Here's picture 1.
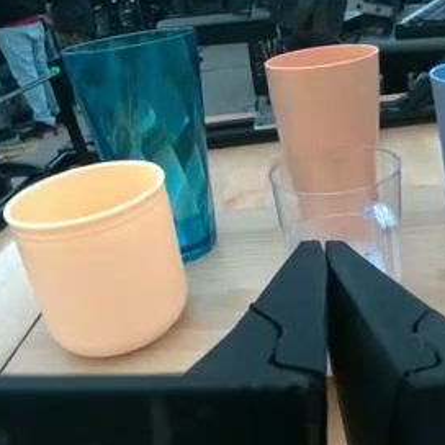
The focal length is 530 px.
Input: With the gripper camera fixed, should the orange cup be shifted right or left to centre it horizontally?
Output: Right.
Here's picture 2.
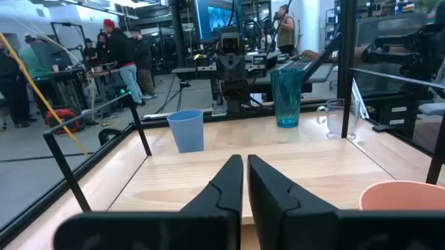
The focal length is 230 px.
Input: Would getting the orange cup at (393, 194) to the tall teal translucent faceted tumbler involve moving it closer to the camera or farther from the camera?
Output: Farther.
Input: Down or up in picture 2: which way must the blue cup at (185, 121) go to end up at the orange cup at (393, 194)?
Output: Down.
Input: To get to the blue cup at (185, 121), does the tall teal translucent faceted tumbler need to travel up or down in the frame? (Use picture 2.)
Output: Down.
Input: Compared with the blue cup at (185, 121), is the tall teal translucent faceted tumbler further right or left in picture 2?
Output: Right.
